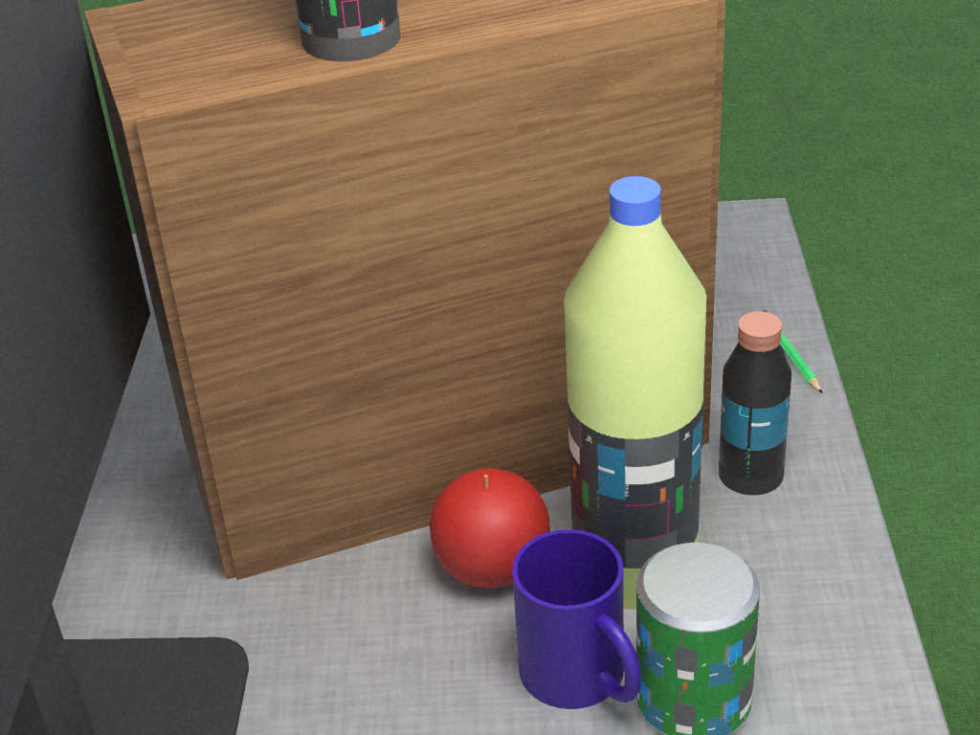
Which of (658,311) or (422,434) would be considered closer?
(658,311)

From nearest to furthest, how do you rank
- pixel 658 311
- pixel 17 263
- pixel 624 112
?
pixel 17 263 → pixel 658 311 → pixel 624 112

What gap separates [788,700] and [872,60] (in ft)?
8.074

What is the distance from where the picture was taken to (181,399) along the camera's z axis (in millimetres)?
1088

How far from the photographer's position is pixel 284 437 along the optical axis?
1.065 meters

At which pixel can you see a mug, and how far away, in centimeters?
[576,635], 97.3 centimeters

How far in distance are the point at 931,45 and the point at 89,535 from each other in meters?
2.566

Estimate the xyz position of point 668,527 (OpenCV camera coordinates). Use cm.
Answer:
(11.8, 10.6, 103.9)

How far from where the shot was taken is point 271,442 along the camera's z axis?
1.064 metres

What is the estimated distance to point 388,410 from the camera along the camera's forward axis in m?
1.082

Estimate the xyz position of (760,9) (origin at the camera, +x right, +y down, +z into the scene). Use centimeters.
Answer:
(59.7, -79.1, 346.2)

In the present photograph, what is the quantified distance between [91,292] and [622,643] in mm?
400

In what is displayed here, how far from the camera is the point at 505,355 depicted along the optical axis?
3.573 ft

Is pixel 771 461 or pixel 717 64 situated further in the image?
pixel 771 461

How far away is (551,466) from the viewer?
1.166 m

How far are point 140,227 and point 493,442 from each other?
294 mm

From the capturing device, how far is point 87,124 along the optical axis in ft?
3.272

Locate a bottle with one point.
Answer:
[635,385]

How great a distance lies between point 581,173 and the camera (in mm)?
1022
